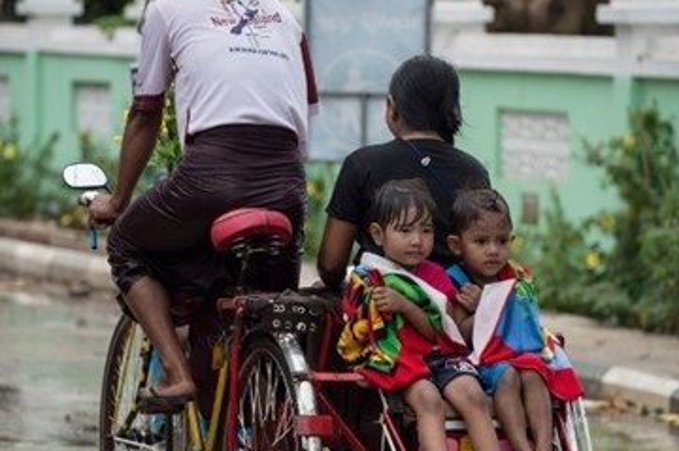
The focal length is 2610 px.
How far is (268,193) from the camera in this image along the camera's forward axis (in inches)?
320

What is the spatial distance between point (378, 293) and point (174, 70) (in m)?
1.25

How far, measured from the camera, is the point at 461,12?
1899 centimetres

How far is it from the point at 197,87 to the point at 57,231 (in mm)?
14444

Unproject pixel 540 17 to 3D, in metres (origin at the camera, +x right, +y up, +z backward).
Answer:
(1.86, 1.92, -24.22)

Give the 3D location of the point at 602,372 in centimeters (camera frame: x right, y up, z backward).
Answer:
(140, -78, -1386)

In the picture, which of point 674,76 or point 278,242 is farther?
point 674,76

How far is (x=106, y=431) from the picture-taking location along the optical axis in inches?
360

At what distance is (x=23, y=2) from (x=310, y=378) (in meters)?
17.4

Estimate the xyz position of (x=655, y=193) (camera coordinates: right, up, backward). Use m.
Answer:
(1.91, 0.19, -15.81)

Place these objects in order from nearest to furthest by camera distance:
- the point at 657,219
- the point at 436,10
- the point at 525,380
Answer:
1. the point at 525,380
2. the point at 657,219
3. the point at 436,10

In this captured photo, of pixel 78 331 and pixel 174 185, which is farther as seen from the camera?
pixel 78 331

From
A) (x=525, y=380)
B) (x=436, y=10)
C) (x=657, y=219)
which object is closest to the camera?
(x=525, y=380)

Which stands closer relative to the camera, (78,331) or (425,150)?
(425,150)

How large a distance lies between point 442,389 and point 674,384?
239 inches

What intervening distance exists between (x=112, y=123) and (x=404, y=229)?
1524 cm

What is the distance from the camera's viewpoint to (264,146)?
26.9ft

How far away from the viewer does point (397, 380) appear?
7.40 meters

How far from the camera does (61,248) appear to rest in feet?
69.0

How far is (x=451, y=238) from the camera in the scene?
7.67m

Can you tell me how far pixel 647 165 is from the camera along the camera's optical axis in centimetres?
1594

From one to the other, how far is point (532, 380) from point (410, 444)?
40 centimetres

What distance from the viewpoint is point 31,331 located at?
16367 millimetres
